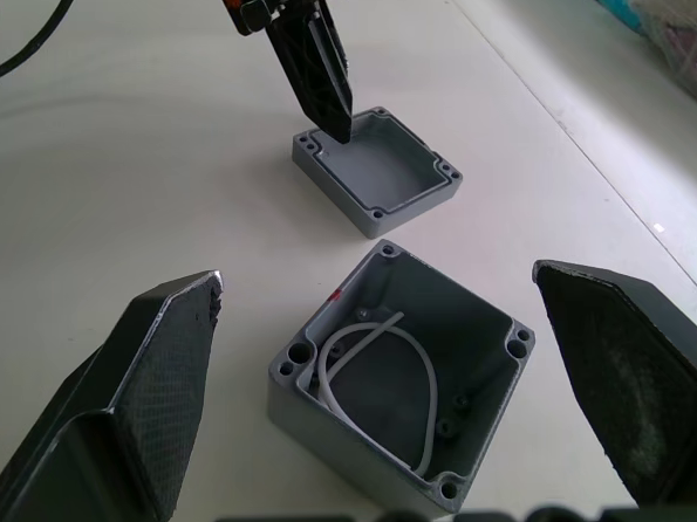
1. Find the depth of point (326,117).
Point (326,117) sits about 23.9 centimetres away.
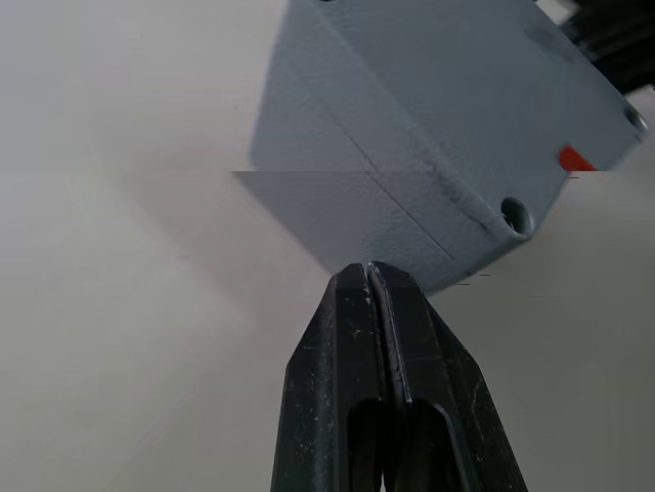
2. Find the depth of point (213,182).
Point (213,182) sits about 12.0 centimetres away.
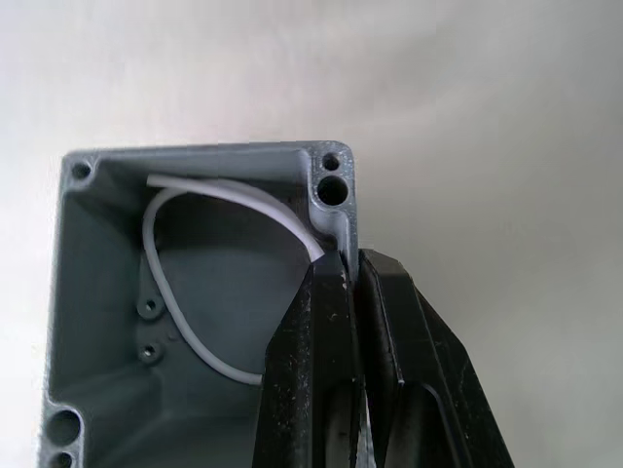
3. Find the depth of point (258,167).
Point (258,167) sits about 9.5 centimetres away.
